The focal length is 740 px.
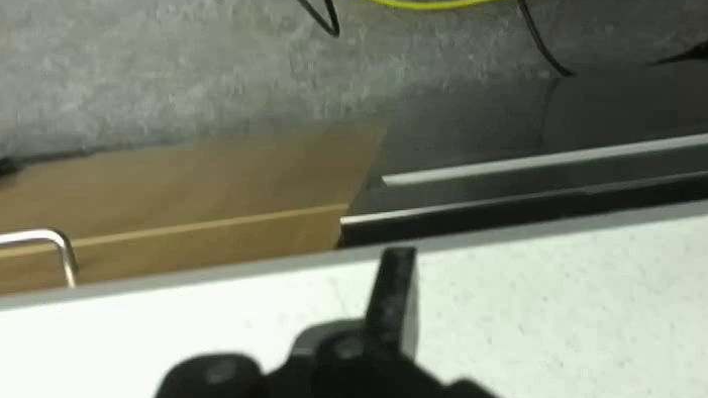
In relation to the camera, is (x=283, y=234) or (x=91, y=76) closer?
(x=283, y=234)

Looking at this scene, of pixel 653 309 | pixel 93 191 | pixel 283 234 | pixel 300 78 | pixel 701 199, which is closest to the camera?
pixel 653 309

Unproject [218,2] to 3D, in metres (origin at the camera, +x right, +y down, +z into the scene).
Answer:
(-0.220, -0.328, 1.274)

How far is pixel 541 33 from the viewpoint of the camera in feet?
3.882

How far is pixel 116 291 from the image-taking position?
15.76 inches

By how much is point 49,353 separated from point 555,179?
0.289m

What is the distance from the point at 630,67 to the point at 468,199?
2.876 ft

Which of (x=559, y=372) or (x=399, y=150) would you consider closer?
(x=559, y=372)

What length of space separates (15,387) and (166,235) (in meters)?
0.188

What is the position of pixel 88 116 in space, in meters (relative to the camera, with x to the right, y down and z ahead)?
(-0.449, -0.143, 1.361)

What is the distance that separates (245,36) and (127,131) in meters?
0.269

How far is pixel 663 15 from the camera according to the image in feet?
3.775

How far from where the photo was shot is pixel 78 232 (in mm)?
655

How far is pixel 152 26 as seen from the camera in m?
1.304

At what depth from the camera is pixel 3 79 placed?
53.93 inches

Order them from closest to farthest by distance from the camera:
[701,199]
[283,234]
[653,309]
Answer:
[653,309] → [701,199] → [283,234]

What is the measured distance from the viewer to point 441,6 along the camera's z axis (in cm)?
120.4

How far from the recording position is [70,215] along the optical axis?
736mm

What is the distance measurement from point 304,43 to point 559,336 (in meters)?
0.975

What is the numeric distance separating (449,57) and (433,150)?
2.102 ft

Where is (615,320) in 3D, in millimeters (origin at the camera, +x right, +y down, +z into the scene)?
(132, 62, 361)

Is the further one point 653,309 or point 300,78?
point 300,78

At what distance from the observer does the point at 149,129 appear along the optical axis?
1.348 m
